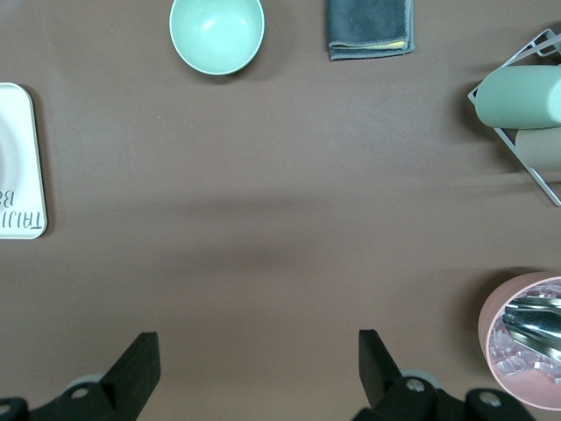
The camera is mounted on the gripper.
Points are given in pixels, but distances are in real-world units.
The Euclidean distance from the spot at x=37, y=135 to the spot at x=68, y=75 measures 11.8 centimeters.
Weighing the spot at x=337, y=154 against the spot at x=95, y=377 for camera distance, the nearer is the spot at x=337, y=154.
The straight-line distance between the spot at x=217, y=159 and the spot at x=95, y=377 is 48.7 centimeters.
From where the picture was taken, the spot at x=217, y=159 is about 55.8 centimeters away.
